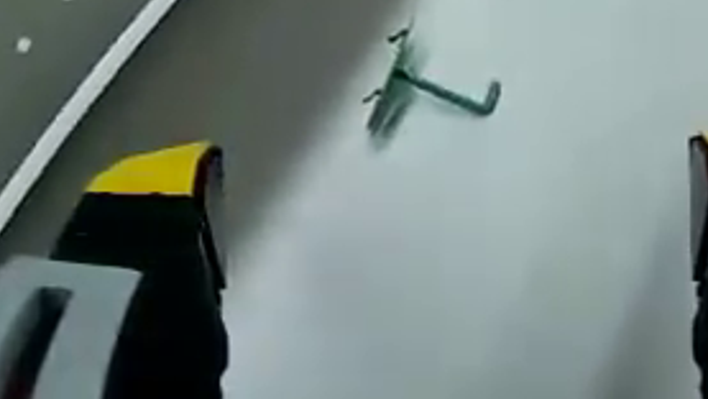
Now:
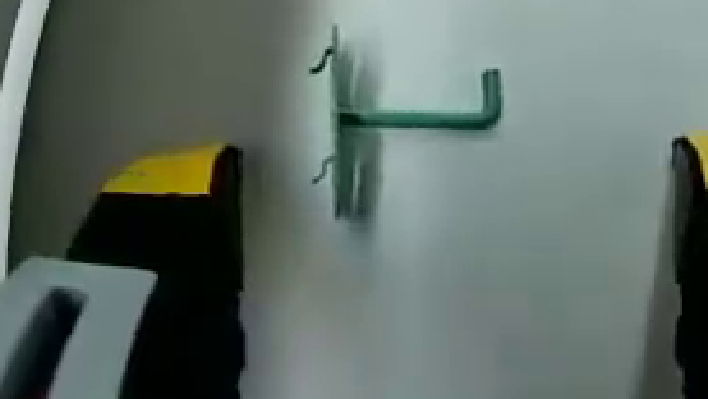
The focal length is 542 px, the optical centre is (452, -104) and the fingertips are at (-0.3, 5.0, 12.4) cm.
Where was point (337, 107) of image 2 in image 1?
[395, 65]
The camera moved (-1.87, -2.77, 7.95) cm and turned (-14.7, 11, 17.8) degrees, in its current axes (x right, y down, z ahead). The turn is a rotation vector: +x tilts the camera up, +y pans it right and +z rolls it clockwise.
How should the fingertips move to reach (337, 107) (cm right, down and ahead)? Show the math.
Match in image 1: (395, 65)
Lens distortion: significant, but it mostly cancels in the depth
With the camera's turn undone = (395, 65) rotated by (14.7, -11, -17.8) degrees = (326, -50)
Shift in y = -50 − 107 = -157 px
Pixels from centre = -50 − (-104) = 54 px
Depth = (focal length × move down − pixels from centre × move ahead) / shift = (542 × (-2.77) − 54 × 7.95) / (-157) = (-1501.34 − 429.3) / (-157) = -1930.64 / (-157) = 12.3 cm
Right of the camera ≈ -2.8 cm
Down from the camera ≈ 5.1 cm
Offset = (right, down, depth) − fingertips = (-2.8, 5.1, 12.3) − (-0.3, 5.0, 12.4) = (-2.5, 0.1, -0.1) cm
Would the fingertips close on that exact spot? maybe
